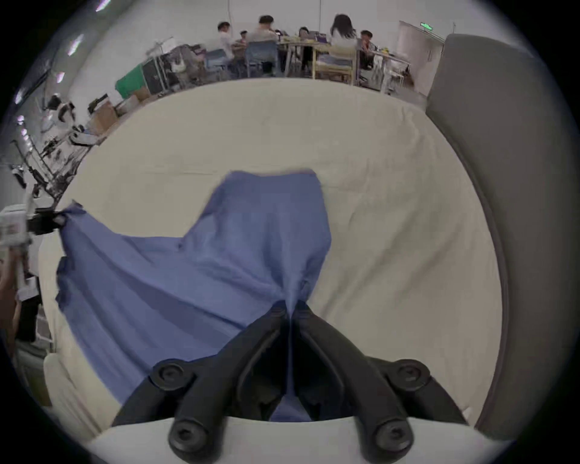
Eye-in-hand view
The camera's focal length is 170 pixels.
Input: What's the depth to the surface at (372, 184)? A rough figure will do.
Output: 268 mm
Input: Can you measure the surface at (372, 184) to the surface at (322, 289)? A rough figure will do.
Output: 196 mm
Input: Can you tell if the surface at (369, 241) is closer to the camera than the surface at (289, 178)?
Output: yes
